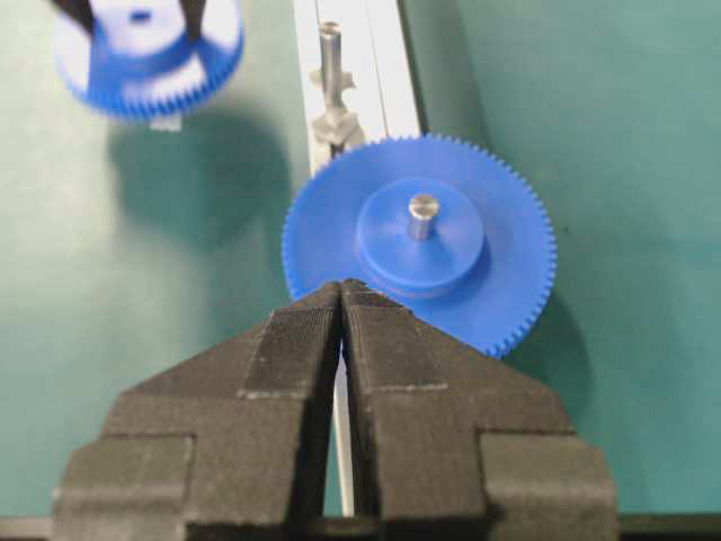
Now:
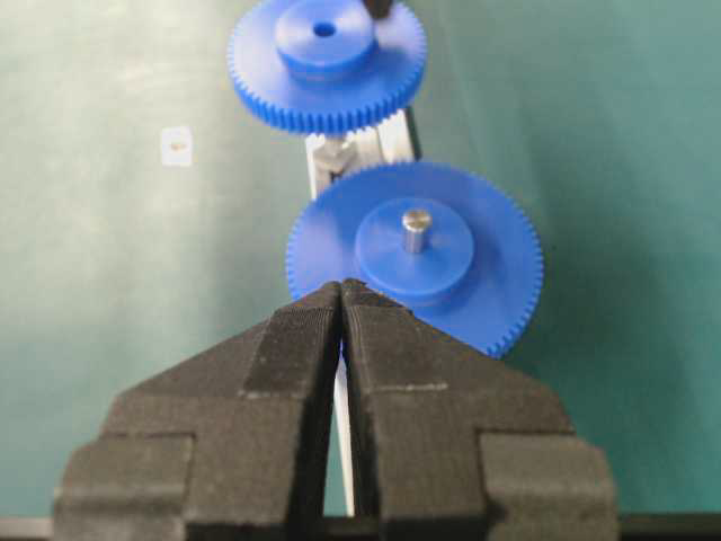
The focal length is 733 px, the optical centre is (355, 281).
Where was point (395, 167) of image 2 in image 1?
[401, 142]
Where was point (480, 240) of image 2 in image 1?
[490, 226]
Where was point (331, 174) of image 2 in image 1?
[332, 147]
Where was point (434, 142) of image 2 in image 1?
[441, 111]
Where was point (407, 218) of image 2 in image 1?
[413, 203]
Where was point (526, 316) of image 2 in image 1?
[537, 310]
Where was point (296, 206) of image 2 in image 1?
[293, 179]
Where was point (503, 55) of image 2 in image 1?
[516, 16]
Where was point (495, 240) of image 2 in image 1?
[506, 227]
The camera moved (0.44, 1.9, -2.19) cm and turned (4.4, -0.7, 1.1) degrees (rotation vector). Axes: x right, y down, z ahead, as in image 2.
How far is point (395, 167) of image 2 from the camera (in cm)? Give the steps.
Match in image 1: (401, 142)
Lens distortion: small
Corrected for the turn = (401, 142) rotated by (-4.4, 0.7, -1.1) degrees = (407, 199)
Shift in y = 199 − 167 = 32 px
Pixels from centre = 199 − 281 = -82 px
Depth = (focal length × move down − pixels from centre × move ahead) / shift = (733 × 1.9 − (-82) × (-2.19)) / 32 = (1392.7 − 179.58) / 32 = 1213.12 / 32 = 37.9 cm
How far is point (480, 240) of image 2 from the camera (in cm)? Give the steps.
Match in image 1: (490, 226)
Lens distortion: small
Corrected for the turn = (490, 226) rotated by (-4.4, 0.7, -1.1) degrees = (498, 280)
Shift in y = 280 − 240 = 40 px
Pixels from centre = 280 − 281 = -1 px
Depth = (focal length × move down − pixels from centre × move ahead) / shift = (733 × 1.9 − (-1) × (-2.19)) / 40 = (1392.7 − 2.19) / 40 = 1390.51 / 40 = 34.8 cm
